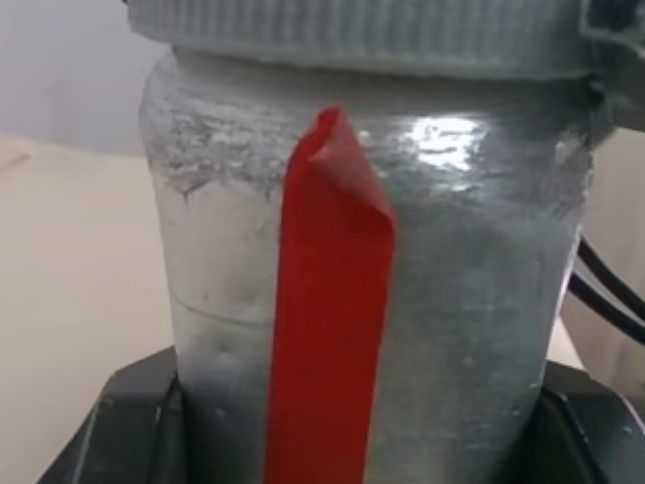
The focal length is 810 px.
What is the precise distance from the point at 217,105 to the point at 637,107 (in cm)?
3.5

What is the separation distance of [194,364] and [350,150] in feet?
0.092

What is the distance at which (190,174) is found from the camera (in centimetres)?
7.0

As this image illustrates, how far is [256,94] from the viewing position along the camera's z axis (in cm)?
6.6

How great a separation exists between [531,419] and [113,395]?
1.66 inches

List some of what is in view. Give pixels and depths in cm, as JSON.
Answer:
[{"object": "smooth jar", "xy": [368, 448], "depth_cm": 7.1}]

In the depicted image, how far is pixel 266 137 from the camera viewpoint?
0.066m

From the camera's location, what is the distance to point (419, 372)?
6.9 cm

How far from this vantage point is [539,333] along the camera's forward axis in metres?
0.075

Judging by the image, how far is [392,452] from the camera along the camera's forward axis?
72 millimetres

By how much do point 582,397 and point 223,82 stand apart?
4.6cm

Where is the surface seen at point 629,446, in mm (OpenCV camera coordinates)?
(28, 19, 74)

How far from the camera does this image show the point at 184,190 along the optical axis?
0.072 meters

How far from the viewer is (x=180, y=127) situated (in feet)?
0.232

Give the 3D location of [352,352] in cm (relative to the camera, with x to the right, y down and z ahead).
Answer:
(0.2, 0.9, 6.5)
